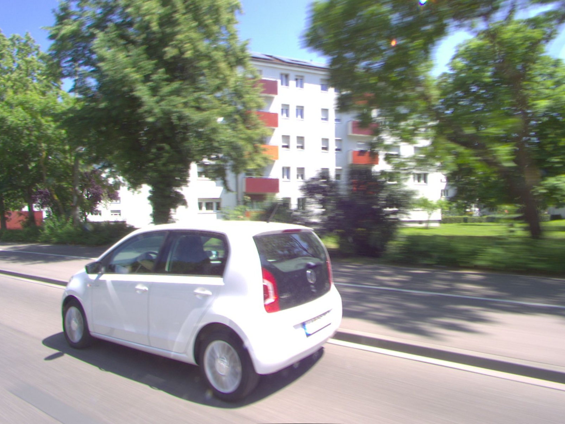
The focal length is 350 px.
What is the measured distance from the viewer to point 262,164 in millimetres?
15566

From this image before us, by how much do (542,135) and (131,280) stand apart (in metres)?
23.3

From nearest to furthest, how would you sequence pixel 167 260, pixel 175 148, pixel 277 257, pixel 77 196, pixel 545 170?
pixel 277 257
pixel 167 260
pixel 175 148
pixel 545 170
pixel 77 196

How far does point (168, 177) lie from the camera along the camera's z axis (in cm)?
1529

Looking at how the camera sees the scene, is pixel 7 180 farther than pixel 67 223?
Yes

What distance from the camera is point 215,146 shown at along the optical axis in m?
16.5

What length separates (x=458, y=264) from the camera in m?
8.18

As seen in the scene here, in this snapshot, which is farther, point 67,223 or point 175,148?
point 67,223

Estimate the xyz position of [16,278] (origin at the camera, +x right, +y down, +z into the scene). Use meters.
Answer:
(-7.05, 1.69, 9.53)

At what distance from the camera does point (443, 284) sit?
6724 millimetres

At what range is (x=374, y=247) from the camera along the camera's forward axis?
38.0 feet

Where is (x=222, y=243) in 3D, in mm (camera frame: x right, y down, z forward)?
(-563, 293, 3317)

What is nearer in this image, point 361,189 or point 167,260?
point 167,260

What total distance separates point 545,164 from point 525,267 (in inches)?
516

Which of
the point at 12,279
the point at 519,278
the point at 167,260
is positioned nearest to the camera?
the point at 167,260

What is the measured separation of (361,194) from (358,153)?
71.3 feet

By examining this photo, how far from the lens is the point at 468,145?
992cm

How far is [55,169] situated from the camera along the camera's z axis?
21838mm

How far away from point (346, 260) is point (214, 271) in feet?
4.30

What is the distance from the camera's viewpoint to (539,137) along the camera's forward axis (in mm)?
20895

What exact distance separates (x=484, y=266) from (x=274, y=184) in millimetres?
22722

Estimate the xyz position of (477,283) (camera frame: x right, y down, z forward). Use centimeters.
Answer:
(390, 137, 674)

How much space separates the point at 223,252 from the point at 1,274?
10206 mm
